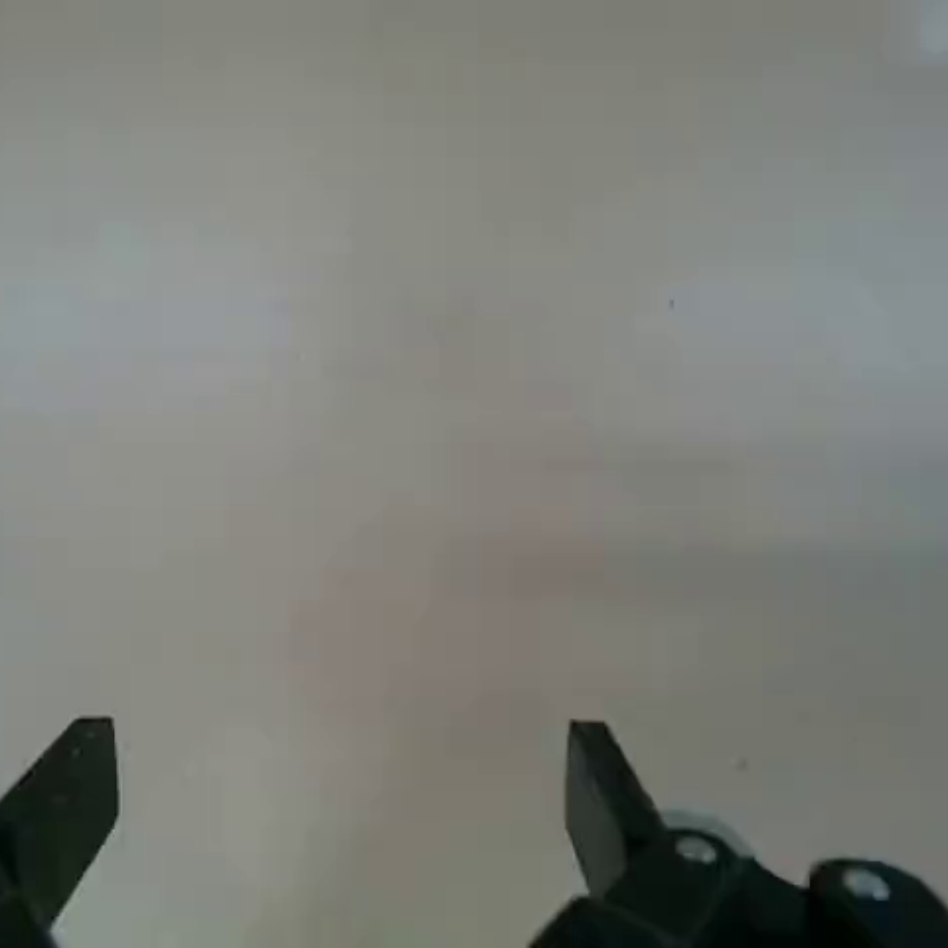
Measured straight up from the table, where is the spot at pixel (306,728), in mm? 0mm.
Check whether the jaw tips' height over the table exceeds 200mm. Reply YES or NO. YES.
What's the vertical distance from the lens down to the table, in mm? 619mm.
